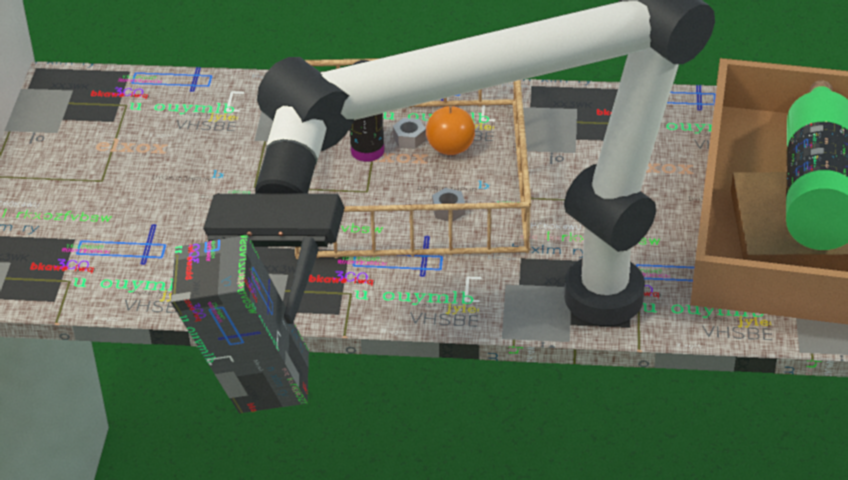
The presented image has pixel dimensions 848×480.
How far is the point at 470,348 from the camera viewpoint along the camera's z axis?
7.122 feet

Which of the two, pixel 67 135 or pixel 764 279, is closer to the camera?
pixel 764 279

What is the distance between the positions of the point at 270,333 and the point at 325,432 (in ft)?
4.563

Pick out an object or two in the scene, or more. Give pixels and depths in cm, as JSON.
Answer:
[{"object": "box", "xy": [240, 324], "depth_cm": 172.5}]

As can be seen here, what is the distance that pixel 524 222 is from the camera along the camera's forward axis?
230.7 centimetres

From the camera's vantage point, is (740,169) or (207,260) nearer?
(207,260)

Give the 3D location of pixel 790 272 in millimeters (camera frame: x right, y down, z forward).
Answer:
(430, 38, 2138)

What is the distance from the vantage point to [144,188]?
238.1 cm

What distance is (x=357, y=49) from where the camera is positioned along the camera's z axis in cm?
391.7

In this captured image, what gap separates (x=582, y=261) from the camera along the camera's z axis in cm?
221.3

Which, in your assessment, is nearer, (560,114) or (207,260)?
(207,260)

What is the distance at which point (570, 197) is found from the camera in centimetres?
210.7

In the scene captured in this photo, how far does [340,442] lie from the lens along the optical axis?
3098mm

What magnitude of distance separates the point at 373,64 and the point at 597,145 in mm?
573

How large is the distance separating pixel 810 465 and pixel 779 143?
81.8cm

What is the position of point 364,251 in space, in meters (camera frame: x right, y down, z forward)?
(-0.074, 0.014, 2.272)

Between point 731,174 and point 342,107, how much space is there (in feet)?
2.187

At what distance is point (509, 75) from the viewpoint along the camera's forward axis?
1.949m
